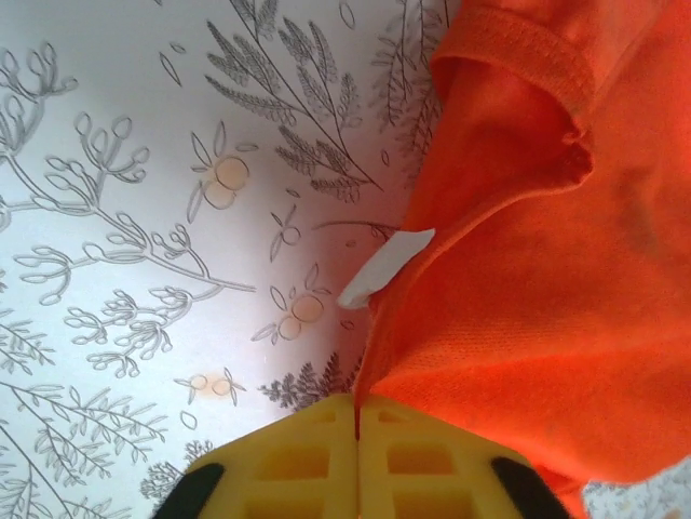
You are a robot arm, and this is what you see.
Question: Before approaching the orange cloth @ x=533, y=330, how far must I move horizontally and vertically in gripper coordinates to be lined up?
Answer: Right by 6.8 cm, then down by 2.2 cm

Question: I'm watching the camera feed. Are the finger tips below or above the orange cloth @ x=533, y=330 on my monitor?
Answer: Below

